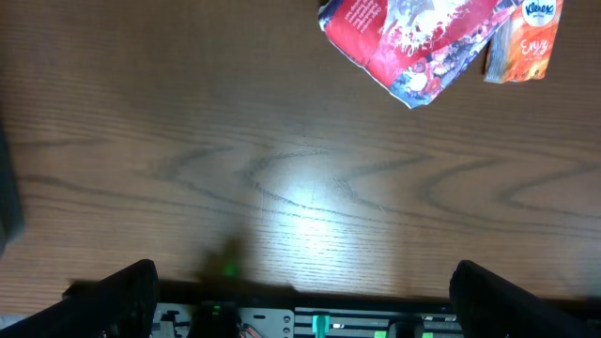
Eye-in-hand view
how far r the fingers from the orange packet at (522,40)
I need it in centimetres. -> Looks like 30 centimetres.
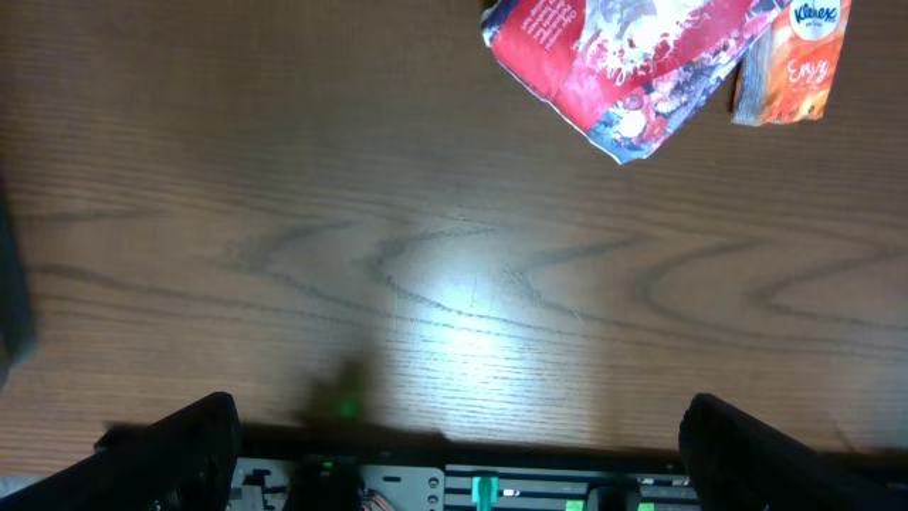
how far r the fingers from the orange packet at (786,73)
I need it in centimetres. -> Looks like 30 centimetres.
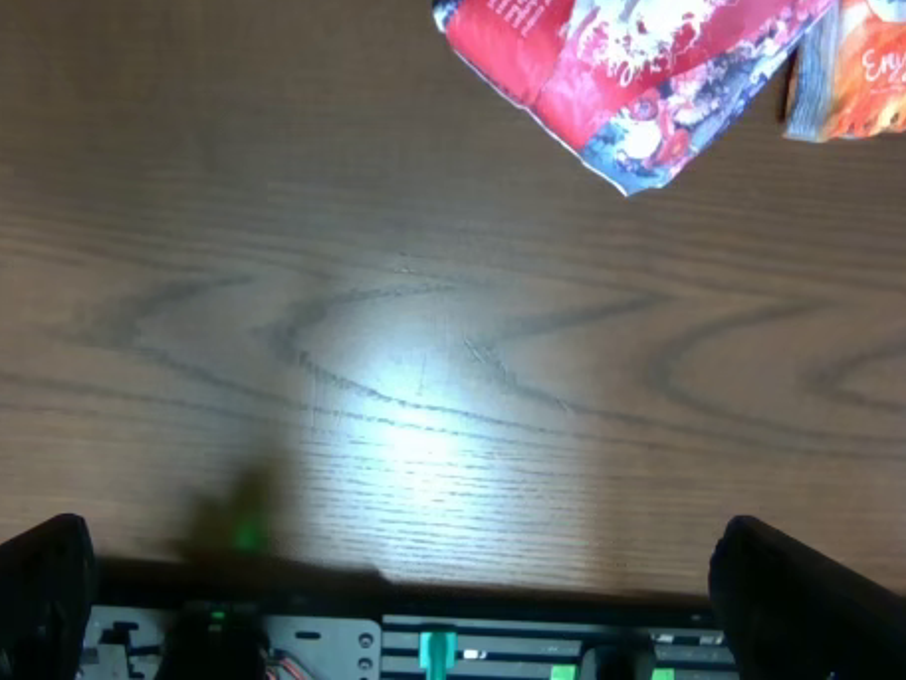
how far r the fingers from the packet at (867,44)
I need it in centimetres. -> Looks like 30 centimetres.
